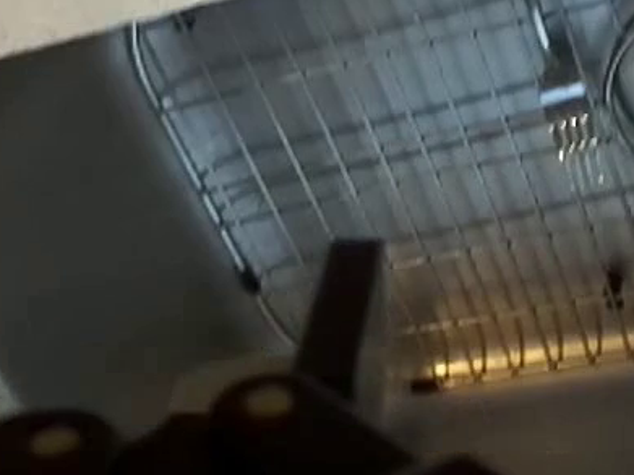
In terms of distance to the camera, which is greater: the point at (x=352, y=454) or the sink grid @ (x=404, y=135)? The sink grid @ (x=404, y=135) is the more distant one.
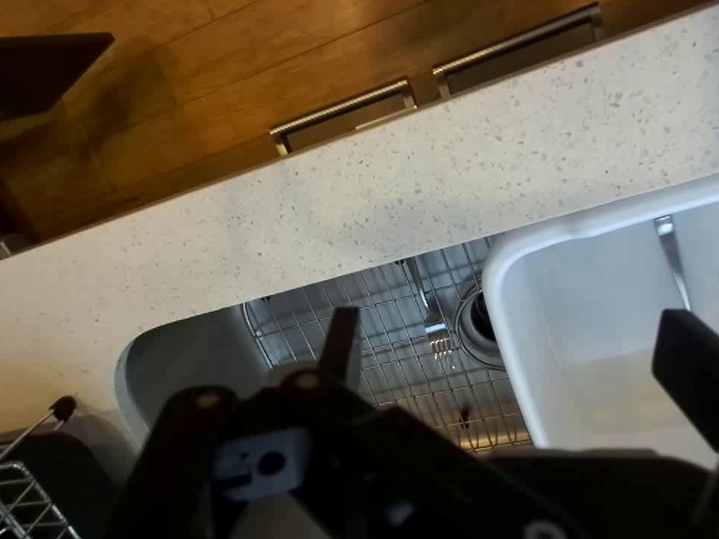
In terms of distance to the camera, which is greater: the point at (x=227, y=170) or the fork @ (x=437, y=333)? The point at (x=227, y=170) is the more distant one.
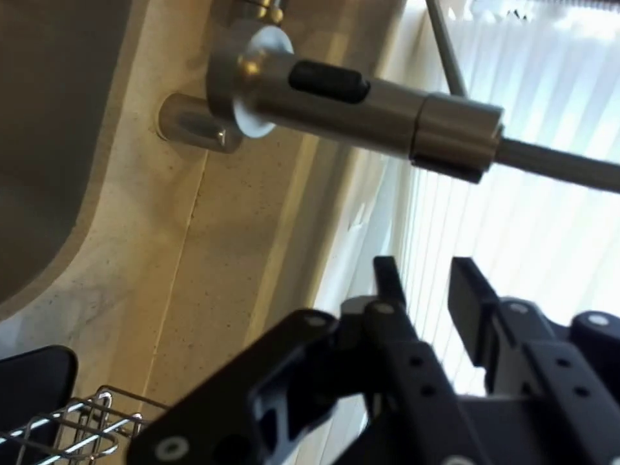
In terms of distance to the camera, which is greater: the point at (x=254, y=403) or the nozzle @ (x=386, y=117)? The nozzle @ (x=386, y=117) is the more distant one.
